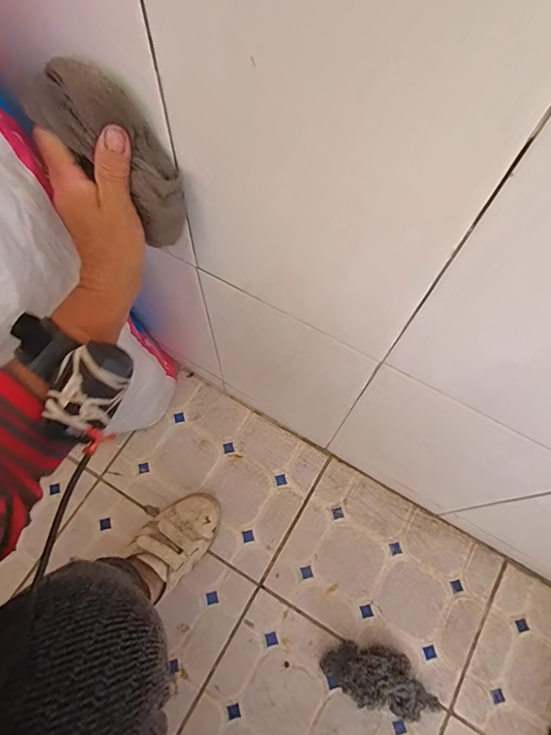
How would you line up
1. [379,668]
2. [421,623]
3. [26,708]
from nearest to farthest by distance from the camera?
[26,708] < [379,668] < [421,623]

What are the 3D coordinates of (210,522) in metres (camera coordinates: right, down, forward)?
(-0.098, 0.235, 0.617)

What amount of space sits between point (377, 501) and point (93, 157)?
595mm

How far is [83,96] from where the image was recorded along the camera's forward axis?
260mm

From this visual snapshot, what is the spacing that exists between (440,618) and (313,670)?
198 millimetres

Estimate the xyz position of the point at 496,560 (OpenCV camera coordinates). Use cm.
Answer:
(33.6, 29.5, 63.6)

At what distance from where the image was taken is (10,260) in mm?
307

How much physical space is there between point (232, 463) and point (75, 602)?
439 mm

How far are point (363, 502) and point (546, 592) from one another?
29.4 cm

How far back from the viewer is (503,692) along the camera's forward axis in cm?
57.5

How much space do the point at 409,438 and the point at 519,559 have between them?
0.23 m

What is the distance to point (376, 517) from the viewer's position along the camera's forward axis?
25.89 inches

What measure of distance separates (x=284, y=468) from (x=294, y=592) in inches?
7.23

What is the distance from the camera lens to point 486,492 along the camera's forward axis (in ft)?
1.96

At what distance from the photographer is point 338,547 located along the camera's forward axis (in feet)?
2.09

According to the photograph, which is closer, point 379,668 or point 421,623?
point 379,668

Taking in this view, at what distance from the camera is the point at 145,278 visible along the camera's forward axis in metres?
0.64

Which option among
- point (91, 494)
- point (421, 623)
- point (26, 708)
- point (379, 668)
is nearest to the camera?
point (26, 708)

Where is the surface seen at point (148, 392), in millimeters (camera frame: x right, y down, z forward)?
(-190, 38, 614)

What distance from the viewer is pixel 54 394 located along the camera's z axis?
28.1 cm

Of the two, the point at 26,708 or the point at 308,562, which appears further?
the point at 308,562

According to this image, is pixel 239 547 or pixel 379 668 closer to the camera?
pixel 379 668

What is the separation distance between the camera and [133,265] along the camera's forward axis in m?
0.30
